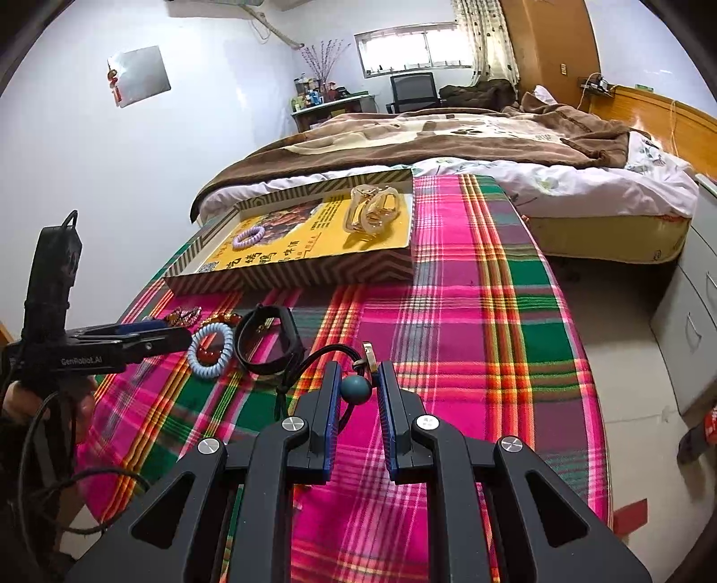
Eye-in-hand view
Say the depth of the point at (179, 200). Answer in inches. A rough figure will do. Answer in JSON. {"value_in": 52}
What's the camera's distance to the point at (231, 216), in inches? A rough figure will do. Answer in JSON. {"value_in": 18}
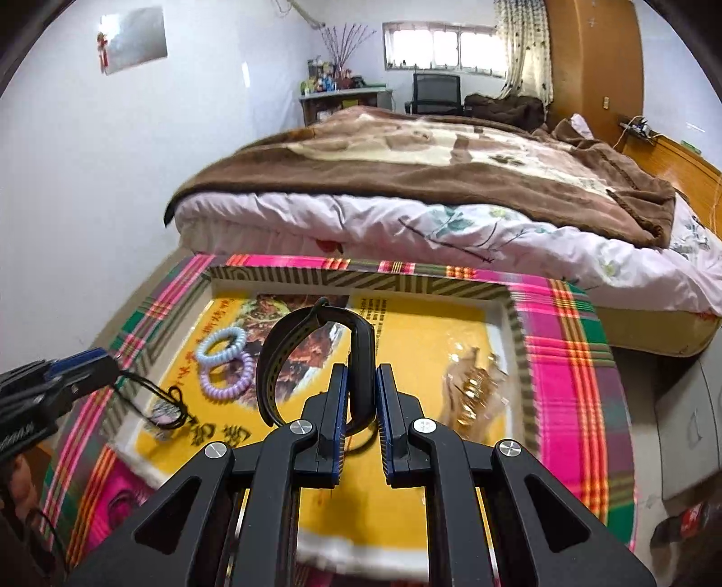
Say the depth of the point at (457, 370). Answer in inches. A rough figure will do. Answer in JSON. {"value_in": 6}
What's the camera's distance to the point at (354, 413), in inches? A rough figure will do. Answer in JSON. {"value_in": 4}
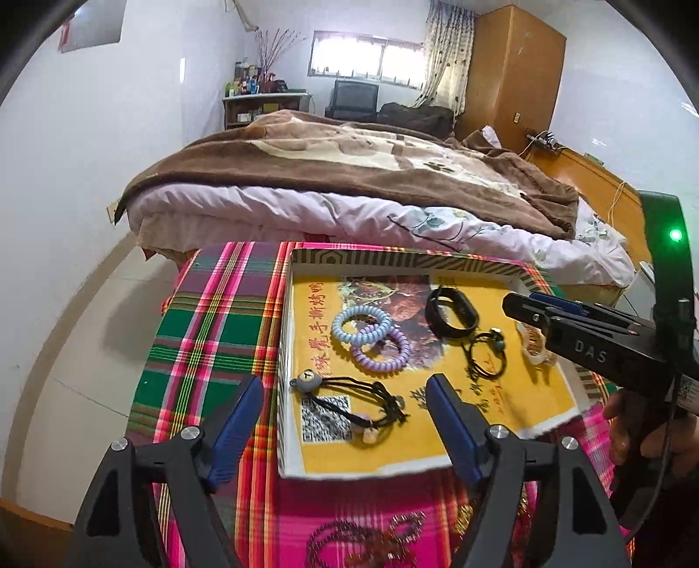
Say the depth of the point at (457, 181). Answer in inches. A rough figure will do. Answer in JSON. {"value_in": 34}
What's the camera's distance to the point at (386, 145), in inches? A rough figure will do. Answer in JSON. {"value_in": 41}
